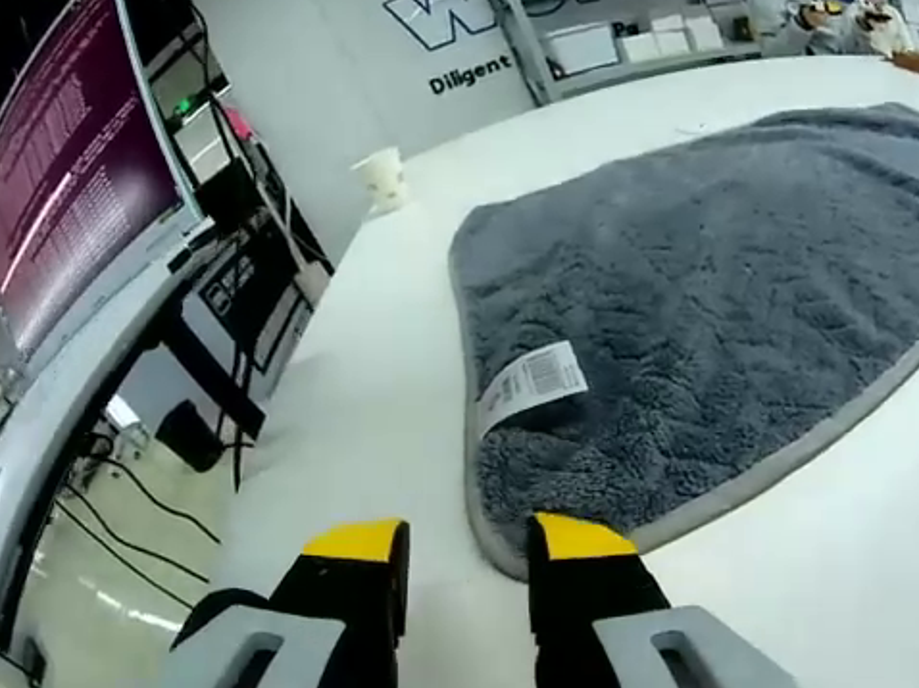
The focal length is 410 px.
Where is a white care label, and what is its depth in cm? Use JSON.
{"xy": [531, 381], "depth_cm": 16.8}
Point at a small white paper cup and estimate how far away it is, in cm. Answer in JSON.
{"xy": [383, 177], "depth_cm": 53.7}
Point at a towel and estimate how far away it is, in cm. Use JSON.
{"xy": [741, 291], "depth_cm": 16.3}
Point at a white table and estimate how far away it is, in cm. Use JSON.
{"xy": [395, 377], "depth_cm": 24.3}
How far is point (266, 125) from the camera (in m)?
2.084
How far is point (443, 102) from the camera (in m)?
2.272
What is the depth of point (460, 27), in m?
1.987
